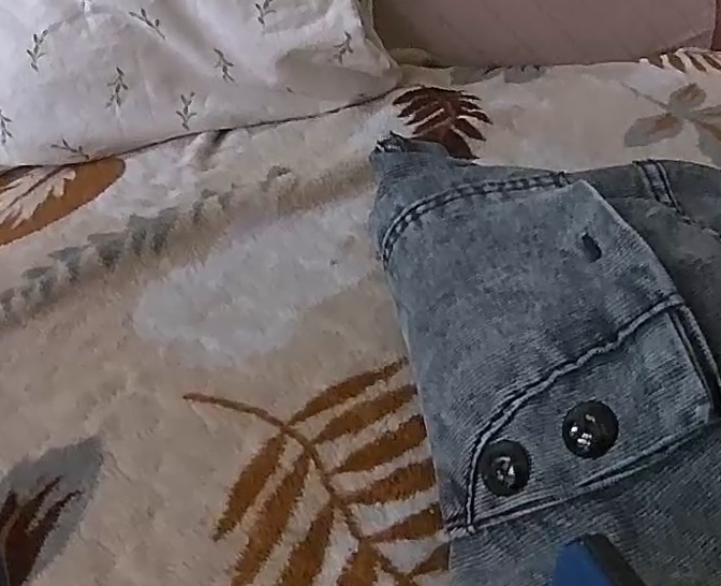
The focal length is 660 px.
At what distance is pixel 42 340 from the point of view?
266 mm

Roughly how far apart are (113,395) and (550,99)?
1.183 feet

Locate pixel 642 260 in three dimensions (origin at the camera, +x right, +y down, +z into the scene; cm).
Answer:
(7.6, -1.0, 16.7)

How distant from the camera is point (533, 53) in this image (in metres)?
0.520

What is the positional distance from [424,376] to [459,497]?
0.041m

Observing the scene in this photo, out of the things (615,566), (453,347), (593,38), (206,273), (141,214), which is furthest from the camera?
(593,38)

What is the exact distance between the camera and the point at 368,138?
398mm

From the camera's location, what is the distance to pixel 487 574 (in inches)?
6.30

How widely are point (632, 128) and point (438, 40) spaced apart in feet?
0.578

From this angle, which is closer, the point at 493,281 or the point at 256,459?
the point at 493,281

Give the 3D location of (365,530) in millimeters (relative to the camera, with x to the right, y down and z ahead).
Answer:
(3, 74, 199)

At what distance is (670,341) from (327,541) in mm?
118

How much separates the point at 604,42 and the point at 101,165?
42.6 cm

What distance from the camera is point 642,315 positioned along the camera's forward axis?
0.523 feet

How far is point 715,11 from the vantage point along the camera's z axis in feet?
1.732

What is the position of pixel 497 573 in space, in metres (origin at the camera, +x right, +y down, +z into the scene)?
(0.037, 0.071, 0.158)

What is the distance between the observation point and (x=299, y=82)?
0.404 metres

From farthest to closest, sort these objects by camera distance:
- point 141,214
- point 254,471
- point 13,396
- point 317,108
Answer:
point 317,108, point 141,214, point 13,396, point 254,471

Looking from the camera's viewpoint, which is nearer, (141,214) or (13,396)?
(13,396)

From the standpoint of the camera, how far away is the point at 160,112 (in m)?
0.395

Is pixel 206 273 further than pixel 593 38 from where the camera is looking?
No

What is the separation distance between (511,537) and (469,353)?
52 mm

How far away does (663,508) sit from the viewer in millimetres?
143
